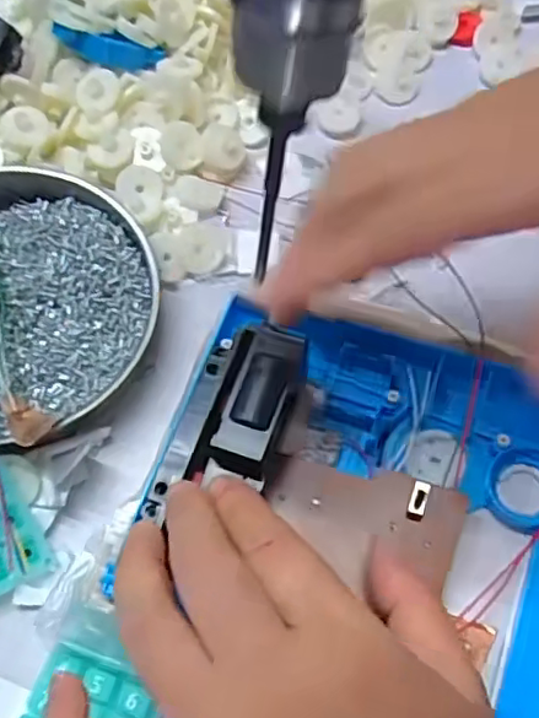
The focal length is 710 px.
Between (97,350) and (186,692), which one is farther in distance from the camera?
(97,350)

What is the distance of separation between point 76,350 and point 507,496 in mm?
193

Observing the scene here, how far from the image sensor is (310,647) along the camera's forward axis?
18.2cm

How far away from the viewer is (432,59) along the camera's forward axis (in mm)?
413

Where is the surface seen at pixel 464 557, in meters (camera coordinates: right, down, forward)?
(0.077, 0.079, 0.275)

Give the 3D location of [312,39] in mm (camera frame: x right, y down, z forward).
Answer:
(7, -53, 127)

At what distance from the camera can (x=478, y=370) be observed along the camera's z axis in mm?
278

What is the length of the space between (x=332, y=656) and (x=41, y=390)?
0.185 metres

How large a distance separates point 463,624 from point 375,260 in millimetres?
132

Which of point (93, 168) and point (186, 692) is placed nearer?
point (186, 692)

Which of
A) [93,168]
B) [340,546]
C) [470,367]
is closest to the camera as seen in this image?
[340,546]

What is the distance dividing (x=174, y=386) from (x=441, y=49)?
24.9cm

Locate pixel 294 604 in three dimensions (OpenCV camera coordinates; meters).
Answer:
(0.007, 0.068, 0.190)

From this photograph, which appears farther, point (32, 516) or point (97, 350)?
point (97, 350)

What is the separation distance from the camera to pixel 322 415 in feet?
0.941

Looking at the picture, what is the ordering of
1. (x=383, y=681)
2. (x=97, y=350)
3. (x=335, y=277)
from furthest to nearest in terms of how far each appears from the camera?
(x=97, y=350) → (x=335, y=277) → (x=383, y=681)

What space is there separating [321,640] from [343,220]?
123 mm

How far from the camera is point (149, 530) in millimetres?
231

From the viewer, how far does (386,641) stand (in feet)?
0.602

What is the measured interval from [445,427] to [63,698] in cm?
17.0

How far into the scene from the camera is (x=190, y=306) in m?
0.339

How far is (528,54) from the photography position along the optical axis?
41.4 centimetres

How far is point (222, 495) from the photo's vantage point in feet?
0.778
